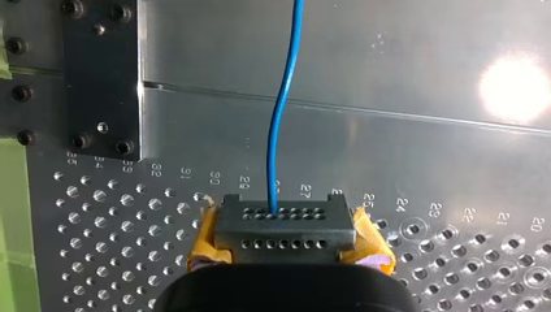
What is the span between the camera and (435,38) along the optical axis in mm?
214

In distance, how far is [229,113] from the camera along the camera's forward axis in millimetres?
242

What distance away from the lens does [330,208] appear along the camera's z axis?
12.4cm

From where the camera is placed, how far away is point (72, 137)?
25.7cm

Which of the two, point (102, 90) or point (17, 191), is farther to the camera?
point (17, 191)

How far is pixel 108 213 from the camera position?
0.275 m

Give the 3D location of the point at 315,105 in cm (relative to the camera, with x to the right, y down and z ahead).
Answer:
(2.3, -3.6, 23.3)

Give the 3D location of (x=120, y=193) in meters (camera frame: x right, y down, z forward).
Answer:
(-0.108, 0.018, 0.269)

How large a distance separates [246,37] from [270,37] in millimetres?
15

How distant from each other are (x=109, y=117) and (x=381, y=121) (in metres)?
0.169

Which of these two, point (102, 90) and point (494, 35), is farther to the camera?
point (102, 90)

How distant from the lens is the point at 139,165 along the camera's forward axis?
10.28 inches

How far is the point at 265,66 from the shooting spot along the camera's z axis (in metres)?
0.231

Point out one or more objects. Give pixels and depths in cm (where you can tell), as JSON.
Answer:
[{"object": "blue cable", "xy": [280, 111]}, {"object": "black connector", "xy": [282, 225], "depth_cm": 11.5}]

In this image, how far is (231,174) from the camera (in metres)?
0.254

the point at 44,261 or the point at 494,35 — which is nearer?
the point at 494,35

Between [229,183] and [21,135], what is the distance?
5.69 inches
